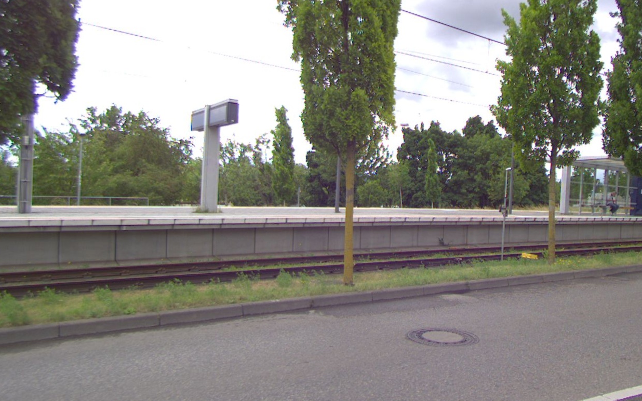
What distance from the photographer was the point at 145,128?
158 feet

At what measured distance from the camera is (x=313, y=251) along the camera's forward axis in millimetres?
14629

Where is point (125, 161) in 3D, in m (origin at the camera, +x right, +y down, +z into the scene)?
(-18.36, -3.56, 49.67)

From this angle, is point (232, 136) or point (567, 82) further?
point (232, 136)

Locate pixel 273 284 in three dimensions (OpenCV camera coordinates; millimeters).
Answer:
(-825, 1428, 9110)

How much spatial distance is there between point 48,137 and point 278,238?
16688 mm

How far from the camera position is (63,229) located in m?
12.2

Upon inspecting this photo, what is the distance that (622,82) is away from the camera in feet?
49.0

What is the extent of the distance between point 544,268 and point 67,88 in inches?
338

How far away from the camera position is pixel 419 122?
53753 millimetres

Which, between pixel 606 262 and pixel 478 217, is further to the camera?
pixel 478 217

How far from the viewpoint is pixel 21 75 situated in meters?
6.09

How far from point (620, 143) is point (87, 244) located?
15.4 m

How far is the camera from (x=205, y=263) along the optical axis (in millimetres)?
12470

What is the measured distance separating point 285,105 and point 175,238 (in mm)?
21086

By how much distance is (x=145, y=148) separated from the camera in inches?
1904

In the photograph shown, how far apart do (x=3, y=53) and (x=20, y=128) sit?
1507 mm

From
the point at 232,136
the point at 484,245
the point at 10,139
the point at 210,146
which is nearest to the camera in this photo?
the point at 10,139

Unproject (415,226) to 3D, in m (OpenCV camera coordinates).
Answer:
(3.28, 0.86, 17.47)

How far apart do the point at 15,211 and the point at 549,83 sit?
41.7 ft

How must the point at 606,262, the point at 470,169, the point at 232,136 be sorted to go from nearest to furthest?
the point at 606,262 → the point at 232,136 → the point at 470,169

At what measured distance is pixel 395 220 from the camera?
641 inches

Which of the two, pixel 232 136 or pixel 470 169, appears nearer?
pixel 232 136
